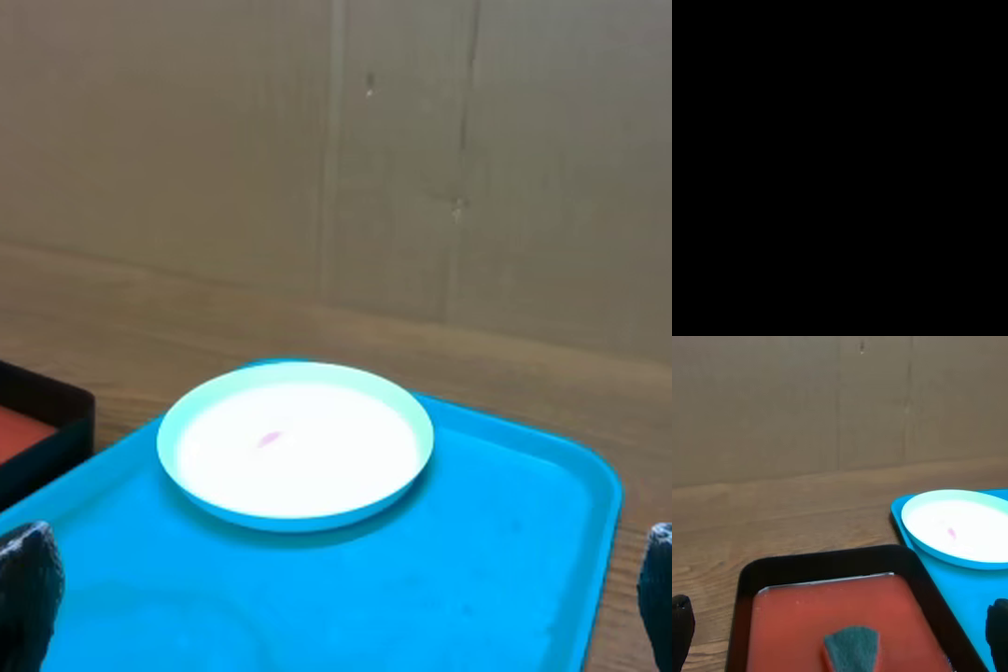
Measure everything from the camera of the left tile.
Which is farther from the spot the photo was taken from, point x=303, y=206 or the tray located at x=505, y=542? Point x=303, y=206.
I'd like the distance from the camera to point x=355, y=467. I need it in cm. 40 centimetres.
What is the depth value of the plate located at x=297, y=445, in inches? 17 inches.
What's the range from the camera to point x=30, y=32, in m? 0.73 metres.
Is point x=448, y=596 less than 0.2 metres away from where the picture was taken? No.
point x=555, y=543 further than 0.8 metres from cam No.
